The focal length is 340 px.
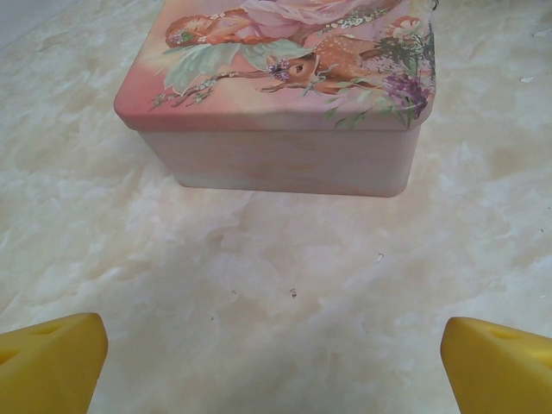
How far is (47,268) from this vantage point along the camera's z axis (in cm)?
26.1

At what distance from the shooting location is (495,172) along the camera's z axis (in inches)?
8.62

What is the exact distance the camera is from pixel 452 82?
261 mm

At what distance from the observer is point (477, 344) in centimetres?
7.9

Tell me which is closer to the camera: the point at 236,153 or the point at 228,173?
the point at 236,153

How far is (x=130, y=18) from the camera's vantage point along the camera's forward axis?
412 mm

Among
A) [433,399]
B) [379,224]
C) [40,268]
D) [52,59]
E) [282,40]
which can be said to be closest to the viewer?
[433,399]

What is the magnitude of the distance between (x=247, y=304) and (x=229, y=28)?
0.173m

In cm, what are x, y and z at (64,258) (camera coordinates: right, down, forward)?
(-16.0, 3.8, 26.1)

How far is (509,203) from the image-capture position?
20.7 cm

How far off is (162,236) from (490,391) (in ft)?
0.720

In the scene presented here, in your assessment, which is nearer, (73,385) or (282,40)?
(73,385)

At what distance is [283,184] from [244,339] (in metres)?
0.104

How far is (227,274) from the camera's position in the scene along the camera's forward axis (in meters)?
0.226

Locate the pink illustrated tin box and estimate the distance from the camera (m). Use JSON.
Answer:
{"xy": [285, 159], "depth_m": 0.208}

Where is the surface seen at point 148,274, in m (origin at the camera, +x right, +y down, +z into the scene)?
(-0.086, 0.046, 0.239)

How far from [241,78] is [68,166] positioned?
0.699 feet

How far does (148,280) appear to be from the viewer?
236 mm
